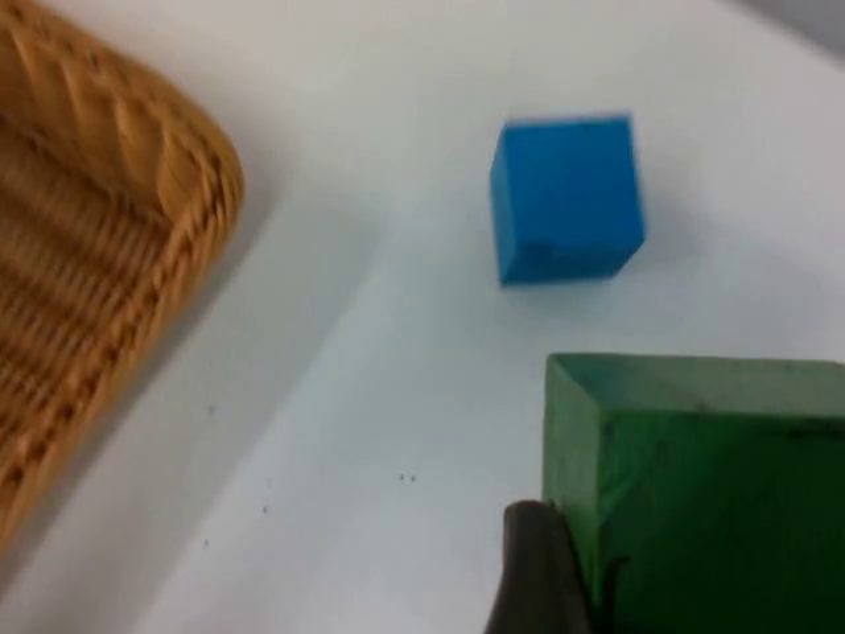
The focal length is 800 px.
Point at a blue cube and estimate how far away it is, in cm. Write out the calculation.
Location: (568, 198)
Opposite edges: (559, 119), (574, 278)
Size in pixels = sqrt((574 - 559)^2 + (278 - 119)^2) = 160 px
Real size ≈ 6.5 cm
Distance = focal length * real size / size in pixels = 800 * 6.5 / 160 = 32.5 cm
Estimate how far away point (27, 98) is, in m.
0.327
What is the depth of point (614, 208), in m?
0.301
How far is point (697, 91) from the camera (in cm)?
36.7
